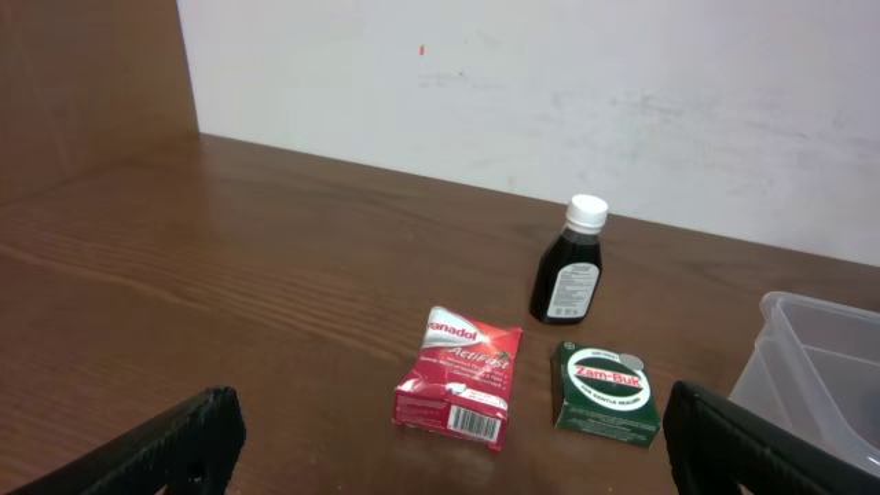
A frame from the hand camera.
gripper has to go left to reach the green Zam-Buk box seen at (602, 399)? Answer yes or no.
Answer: no
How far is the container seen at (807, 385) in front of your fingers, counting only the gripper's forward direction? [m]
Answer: Looking down the gripper's axis, the fingertips are behind the container seen at (807, 385) by 0.098 meters.
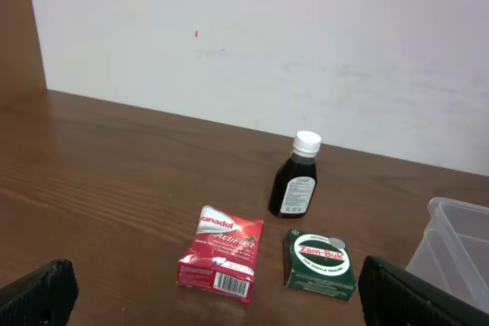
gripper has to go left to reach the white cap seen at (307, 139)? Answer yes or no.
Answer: no
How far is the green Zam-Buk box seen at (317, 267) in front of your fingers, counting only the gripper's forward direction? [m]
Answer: Looking down the gripper's axis, the fingertips are behind the green Zam-Buk box seen at (317, 267) by 0.145 meters.
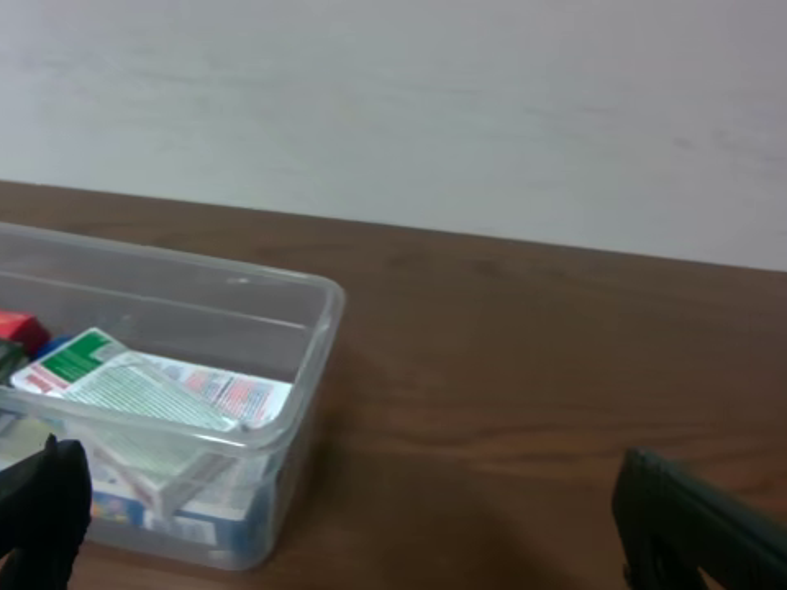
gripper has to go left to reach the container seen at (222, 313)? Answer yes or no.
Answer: yes
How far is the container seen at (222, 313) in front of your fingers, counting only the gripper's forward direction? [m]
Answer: Looking down the gripper's axis, the fingertips are behind the container seen at (222, 313) by 0.207 meters.
